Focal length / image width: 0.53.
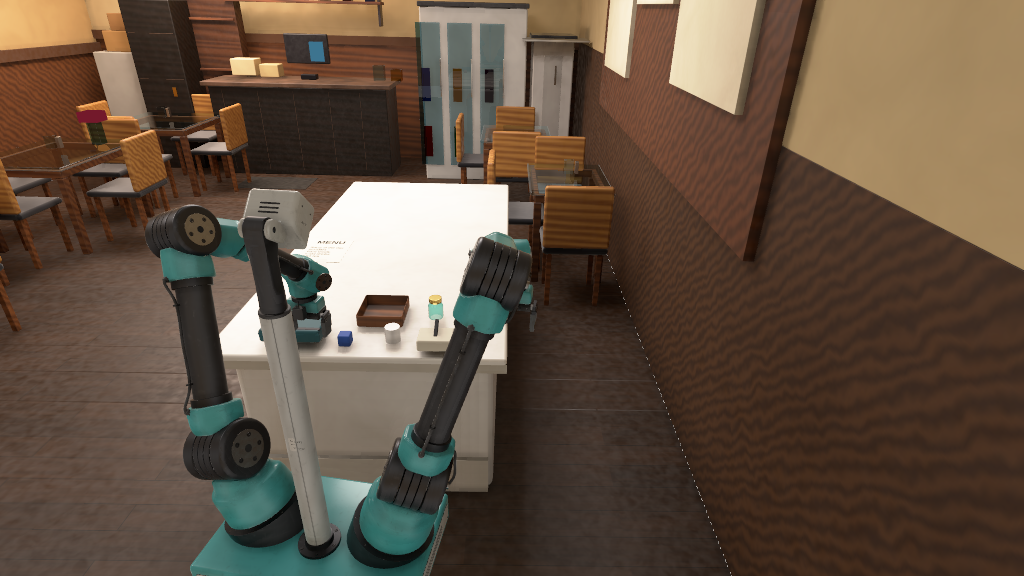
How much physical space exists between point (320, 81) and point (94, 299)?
141.81 inches

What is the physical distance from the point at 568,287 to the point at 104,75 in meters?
6.159

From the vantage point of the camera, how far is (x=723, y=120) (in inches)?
83.48

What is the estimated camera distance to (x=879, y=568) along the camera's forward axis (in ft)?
4.138

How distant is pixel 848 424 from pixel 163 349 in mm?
3500

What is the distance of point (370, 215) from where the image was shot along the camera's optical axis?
10.874 feet

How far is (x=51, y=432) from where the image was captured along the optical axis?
104.93 inches

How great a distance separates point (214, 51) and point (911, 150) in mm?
7435

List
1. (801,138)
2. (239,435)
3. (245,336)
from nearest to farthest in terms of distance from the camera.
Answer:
(239,435)
(801,138)
(245,336)

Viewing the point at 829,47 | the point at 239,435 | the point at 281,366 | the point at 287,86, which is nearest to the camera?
the point at 281,366

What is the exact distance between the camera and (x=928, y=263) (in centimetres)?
113.2

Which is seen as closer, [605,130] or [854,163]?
[854,163]

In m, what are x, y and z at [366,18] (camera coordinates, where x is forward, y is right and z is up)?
(6.797, -1.781, 3.299)

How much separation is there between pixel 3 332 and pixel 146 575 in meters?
2.439

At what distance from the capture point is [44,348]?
3.296 metres

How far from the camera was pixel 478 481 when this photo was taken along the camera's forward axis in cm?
236.9

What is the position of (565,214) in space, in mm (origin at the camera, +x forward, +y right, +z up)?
(3557, 343, 471)

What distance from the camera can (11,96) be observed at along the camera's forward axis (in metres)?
5.740

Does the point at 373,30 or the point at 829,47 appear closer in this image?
the point at 829,47

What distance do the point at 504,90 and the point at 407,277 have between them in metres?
4.238

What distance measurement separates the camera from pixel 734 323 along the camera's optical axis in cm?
208.1

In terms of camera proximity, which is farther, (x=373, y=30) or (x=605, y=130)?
(x=373, y=30)

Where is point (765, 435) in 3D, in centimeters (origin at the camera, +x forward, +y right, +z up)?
(182.0, 83.1, -48.3)
